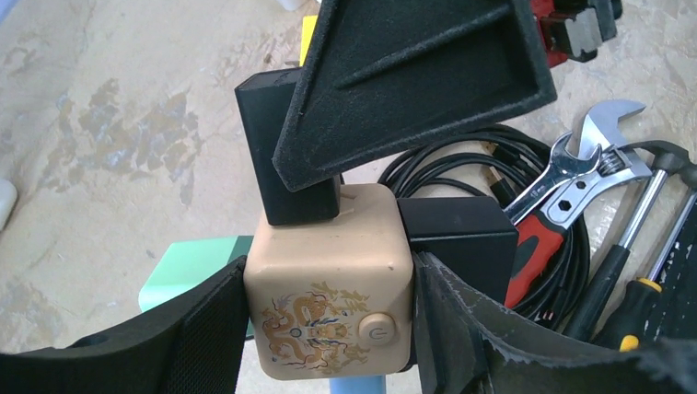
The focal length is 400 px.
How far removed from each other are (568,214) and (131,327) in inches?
11.39

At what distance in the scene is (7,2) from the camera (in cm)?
48.5

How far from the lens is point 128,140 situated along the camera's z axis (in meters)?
0.391

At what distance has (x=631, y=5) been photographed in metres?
0.333

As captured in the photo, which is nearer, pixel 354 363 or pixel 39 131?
pixel 354 363

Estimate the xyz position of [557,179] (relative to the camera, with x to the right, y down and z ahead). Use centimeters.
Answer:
(15.8, -1.3, 29.2)

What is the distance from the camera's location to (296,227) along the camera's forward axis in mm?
142

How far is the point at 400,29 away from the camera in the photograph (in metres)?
0.100

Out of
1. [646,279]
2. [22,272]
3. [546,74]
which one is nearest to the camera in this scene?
[546,74]

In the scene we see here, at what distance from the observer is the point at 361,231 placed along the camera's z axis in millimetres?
138

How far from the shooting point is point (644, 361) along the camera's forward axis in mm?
39

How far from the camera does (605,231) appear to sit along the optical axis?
0.292 metres

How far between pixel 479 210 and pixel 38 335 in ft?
1.312

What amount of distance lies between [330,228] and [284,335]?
39mm

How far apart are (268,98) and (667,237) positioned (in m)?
0.307

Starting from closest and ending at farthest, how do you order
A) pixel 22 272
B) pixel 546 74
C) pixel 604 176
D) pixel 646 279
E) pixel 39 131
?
pixel 546 74
pixel 646 279
pixel 604 176
pixel 22 272
pixel 39 131

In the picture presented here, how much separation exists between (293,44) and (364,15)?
1.007ft

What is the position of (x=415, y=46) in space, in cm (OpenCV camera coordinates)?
(1.7, -3.7, 9.7)

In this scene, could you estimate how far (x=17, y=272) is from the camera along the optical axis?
376 mm

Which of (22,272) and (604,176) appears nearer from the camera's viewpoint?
(604,176)

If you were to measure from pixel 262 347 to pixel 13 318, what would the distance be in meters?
0.364

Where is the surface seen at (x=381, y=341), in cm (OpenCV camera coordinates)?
(1.1, 4.9, 13.4)

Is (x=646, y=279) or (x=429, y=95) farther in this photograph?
(x=646, y=279)
